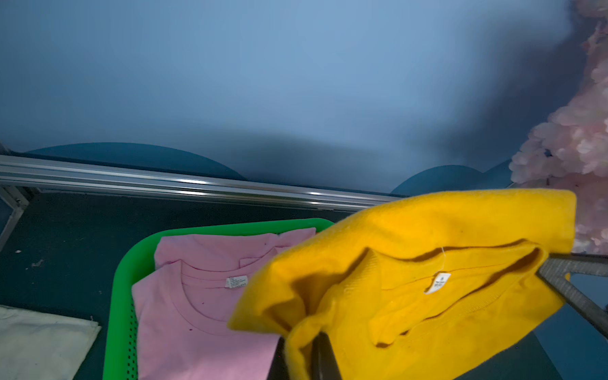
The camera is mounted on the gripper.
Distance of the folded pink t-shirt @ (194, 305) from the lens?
31.9 cm
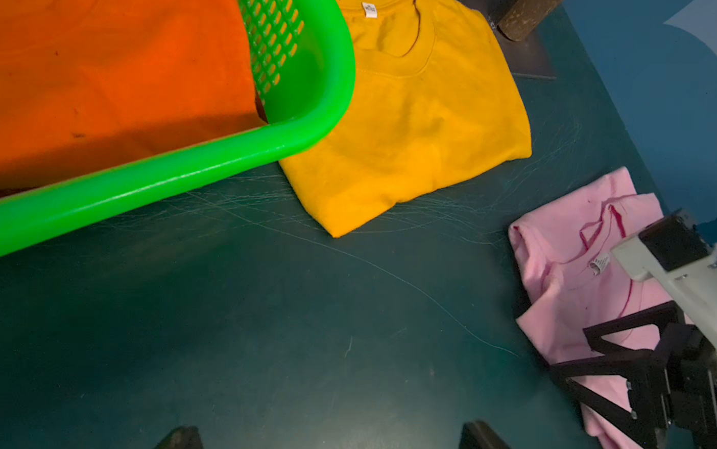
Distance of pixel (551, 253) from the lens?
36.5 cm
